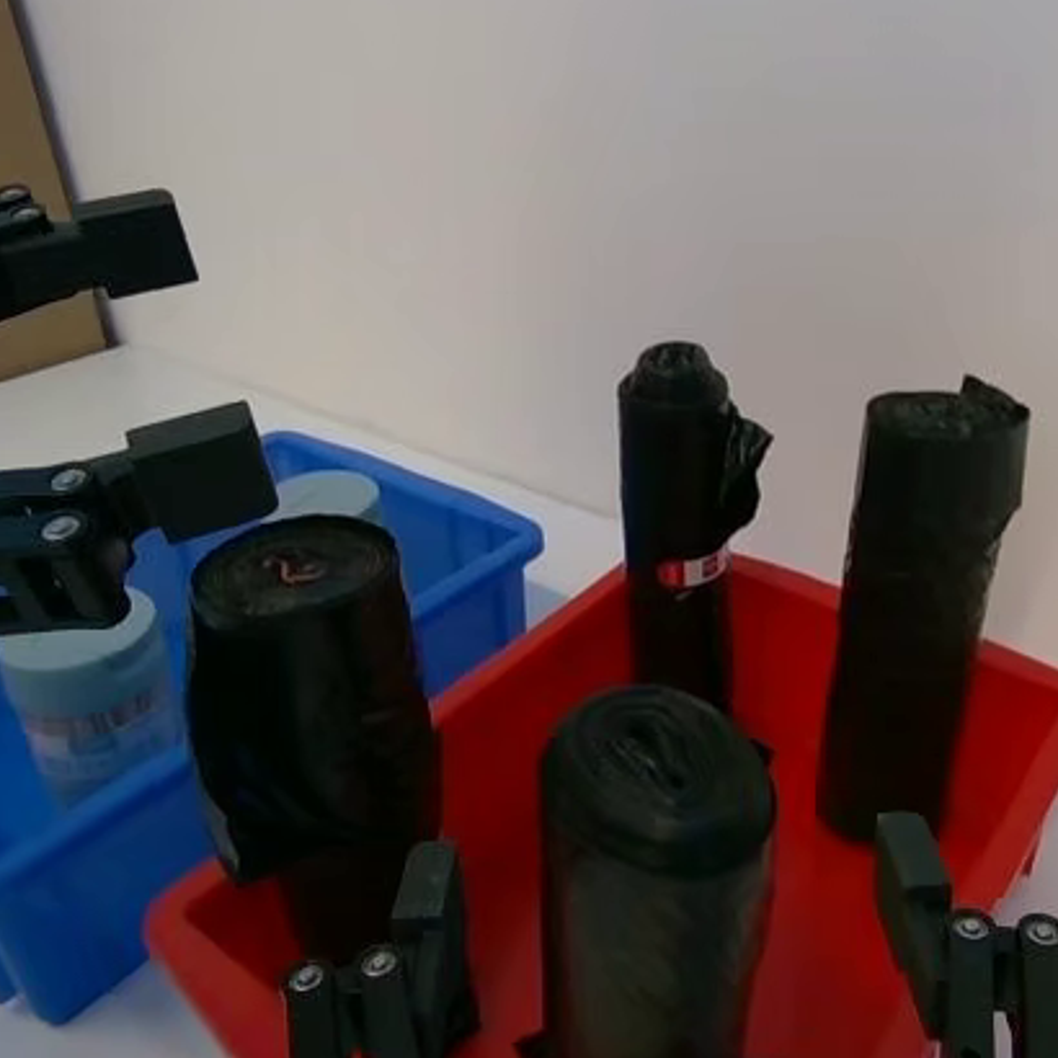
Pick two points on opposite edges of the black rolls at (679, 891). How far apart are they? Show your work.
Actual size ~ 4.0 cm
Edge pixels: (543, 882), (769, 897)
Size in pixels = sqrt((769 - 543)**2 + (897 - 882)**2) = 226 px
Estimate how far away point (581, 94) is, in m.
0.467
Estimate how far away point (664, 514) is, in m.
0.352
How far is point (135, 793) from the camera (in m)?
0.291
